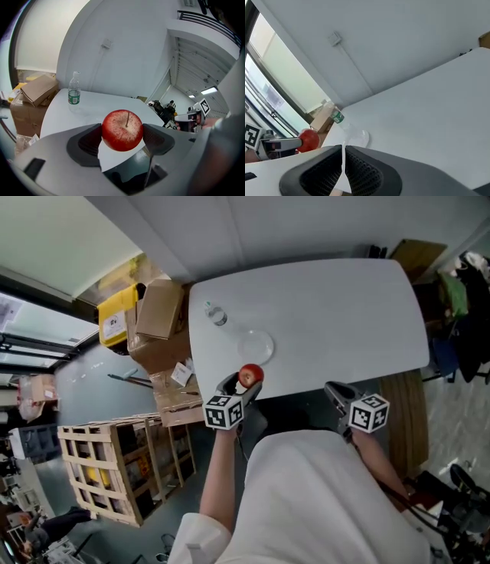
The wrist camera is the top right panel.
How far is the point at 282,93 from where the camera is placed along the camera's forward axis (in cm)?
119.3

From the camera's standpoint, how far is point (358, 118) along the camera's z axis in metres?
0.594

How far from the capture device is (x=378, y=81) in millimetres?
759

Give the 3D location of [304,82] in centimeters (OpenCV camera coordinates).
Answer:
(-83.8, -22.0, 113.0)

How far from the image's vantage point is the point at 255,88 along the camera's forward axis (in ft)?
3.886

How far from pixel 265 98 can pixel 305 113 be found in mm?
1024

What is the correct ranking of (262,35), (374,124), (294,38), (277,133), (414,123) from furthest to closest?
1. (277,133)
2. (262,35)
3. (294,38)
4. (374,124)
5. (414,123)

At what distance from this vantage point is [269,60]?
0.954 meters

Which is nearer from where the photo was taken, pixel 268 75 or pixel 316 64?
pixel 316 64

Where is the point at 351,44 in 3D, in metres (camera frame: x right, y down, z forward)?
(-0.097, -0.374, 0.623)

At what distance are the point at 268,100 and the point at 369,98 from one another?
82.23 inches

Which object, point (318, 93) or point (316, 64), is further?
point (318, 93)

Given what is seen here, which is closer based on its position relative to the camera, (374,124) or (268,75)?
(374,124)

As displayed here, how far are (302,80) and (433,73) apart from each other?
138.2cm

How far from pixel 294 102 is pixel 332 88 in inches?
41.36

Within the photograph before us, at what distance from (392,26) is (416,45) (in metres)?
0.205

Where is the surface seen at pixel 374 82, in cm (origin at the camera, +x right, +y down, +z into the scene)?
(5.9, -12.2, 76.4)

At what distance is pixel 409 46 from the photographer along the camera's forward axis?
61.6 centimetres

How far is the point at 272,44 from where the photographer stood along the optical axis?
83.2 centimetres

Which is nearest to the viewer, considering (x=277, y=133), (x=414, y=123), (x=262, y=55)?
(x=414, y=123)

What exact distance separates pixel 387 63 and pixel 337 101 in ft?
1.758

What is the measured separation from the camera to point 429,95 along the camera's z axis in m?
0.433

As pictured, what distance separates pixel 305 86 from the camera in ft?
3.833
